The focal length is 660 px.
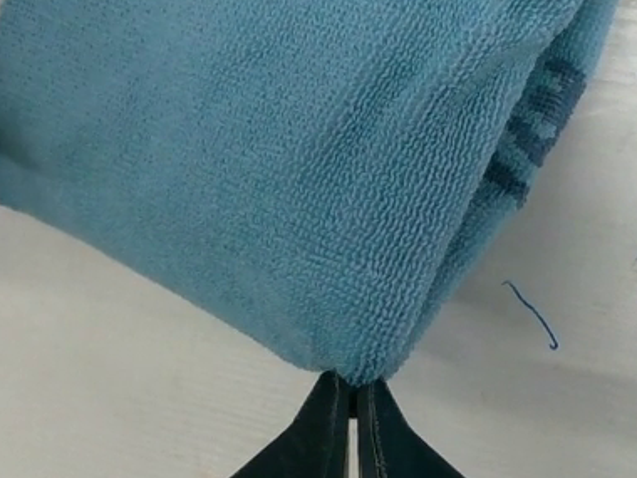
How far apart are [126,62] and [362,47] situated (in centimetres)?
5.3

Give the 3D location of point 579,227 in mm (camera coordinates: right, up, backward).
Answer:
(69, 3, -171)

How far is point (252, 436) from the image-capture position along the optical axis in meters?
0.221

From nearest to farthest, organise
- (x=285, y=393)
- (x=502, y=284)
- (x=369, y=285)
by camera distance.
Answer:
(x=369, y=285) < (x=502, y=284) < (x=285, y=393)

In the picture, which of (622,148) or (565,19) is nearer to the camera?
(565,19)

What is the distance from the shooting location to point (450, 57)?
13.4 cm

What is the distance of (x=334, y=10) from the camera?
0.140m

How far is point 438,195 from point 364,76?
2.8 centimetres

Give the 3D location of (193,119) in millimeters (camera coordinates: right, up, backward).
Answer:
(-26, 25, -146)

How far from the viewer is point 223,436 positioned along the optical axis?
0.225 m

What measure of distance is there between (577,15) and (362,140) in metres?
0.061

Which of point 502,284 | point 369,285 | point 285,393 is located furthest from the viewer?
point 285,393

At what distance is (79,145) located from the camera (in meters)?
0.156

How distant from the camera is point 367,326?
0.130 metres

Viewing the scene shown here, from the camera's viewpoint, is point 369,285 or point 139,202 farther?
point 139,202

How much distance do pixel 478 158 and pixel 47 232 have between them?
0.528ft

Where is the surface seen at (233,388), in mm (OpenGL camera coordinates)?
(-28, -50, -220)

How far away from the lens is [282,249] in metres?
0.137

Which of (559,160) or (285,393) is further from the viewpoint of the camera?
(285,393)

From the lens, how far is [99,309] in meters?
0.232

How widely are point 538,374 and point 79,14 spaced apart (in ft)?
0.486

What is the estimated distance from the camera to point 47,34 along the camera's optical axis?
158mm

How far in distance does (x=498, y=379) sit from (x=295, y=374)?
0.212 ft
